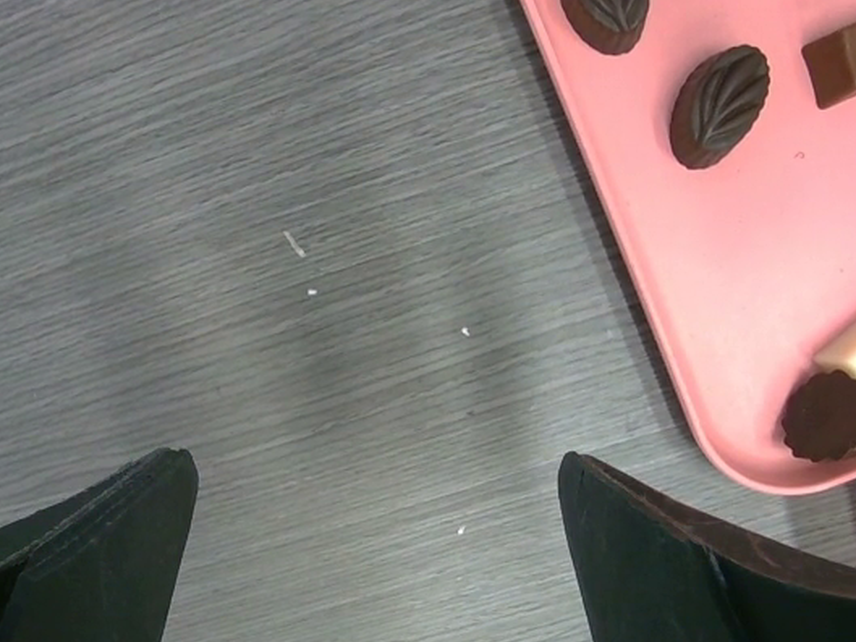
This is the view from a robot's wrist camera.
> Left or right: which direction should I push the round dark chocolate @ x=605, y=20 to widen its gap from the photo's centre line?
Right
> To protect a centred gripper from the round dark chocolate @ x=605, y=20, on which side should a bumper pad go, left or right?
Right
